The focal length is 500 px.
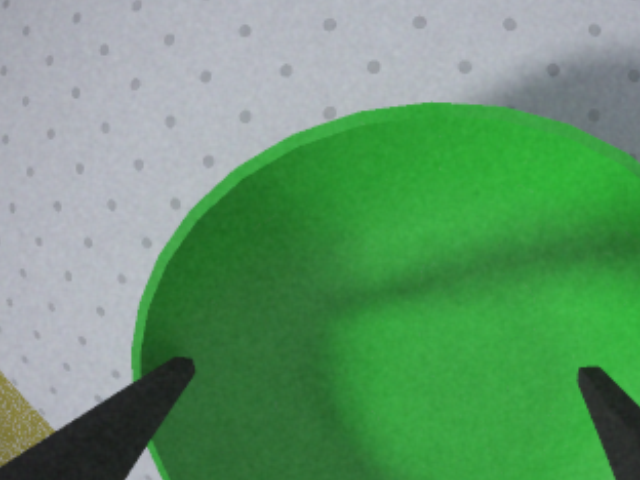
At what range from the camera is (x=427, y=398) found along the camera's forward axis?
156 millimetres

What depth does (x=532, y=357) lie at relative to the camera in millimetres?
146

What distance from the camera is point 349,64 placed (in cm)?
13.8

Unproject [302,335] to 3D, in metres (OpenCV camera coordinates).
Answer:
(-0.006, 0.030, 0.158)

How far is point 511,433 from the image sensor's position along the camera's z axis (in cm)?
15.4

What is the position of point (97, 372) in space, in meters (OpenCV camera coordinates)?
(-0.092, 0.052, 0.186)

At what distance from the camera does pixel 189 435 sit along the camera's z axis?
0.150 metres

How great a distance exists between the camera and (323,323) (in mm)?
156

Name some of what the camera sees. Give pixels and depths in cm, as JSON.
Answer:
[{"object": "bowl", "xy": [431, 357], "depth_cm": 15.2}]

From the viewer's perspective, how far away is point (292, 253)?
0.466 feet

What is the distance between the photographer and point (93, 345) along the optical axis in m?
0.183
